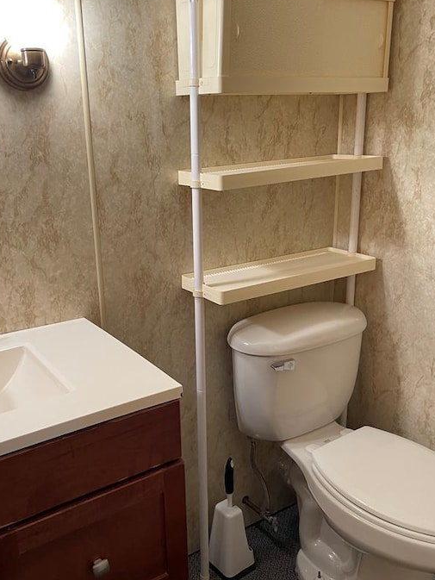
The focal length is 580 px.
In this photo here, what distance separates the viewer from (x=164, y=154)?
1511 mm

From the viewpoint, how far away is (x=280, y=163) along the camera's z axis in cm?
170

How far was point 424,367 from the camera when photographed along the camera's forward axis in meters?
1.76

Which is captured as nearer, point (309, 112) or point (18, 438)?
point (18, 438)

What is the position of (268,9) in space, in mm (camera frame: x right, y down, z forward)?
(121, -670, 1385)

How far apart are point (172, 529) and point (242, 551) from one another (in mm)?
667

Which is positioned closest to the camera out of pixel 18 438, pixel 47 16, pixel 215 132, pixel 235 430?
pixel 18 438

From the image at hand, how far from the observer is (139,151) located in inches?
57.8

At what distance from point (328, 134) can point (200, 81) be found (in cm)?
58

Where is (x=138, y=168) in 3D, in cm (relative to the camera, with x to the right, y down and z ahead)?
(-20, -31, 148)

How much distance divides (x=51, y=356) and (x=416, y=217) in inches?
43.0

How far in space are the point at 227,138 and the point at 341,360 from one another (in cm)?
73

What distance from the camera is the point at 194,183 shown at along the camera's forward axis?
57.2 inches

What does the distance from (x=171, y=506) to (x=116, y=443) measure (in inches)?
8.6

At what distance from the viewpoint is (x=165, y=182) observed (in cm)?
153

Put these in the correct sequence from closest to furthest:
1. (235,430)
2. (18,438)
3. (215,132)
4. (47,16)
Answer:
(18,438) → (47,16) → (215,132) → (235,430)

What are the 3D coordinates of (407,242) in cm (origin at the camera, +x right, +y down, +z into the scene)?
(56, -14, 173)

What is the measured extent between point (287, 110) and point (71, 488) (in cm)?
120

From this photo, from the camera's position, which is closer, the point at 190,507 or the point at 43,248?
the point at 43,248

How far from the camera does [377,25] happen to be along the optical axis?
159cm

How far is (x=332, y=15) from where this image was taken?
1510mm

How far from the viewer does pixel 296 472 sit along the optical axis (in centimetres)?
181

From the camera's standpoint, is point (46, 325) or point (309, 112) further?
point (309, 112)
